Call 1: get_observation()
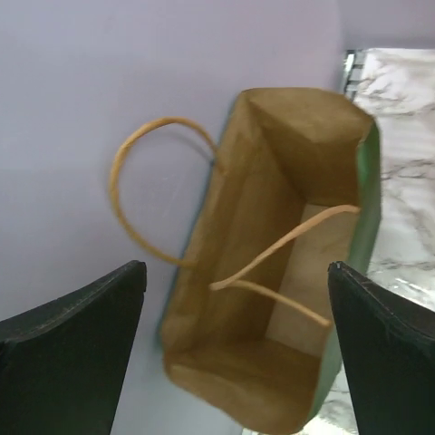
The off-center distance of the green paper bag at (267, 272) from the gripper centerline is 1.0 inches to the right.
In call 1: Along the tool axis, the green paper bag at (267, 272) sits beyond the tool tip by 5.9 inches.
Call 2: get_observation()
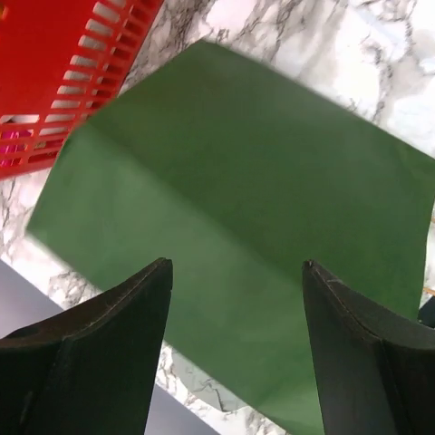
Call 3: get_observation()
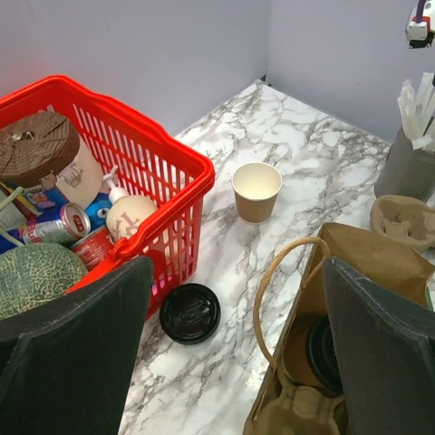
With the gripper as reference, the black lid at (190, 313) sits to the left.
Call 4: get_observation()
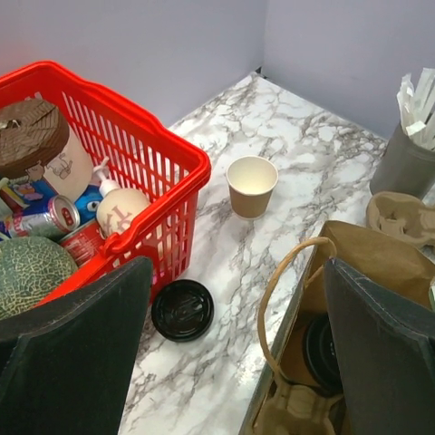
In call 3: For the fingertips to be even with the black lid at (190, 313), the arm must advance 6.2 inches.
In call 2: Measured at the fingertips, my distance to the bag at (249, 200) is 4.0 inches.
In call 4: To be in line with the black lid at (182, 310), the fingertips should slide 3.8 inches to the left.
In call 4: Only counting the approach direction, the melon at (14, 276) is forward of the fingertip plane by 4.7 inches.
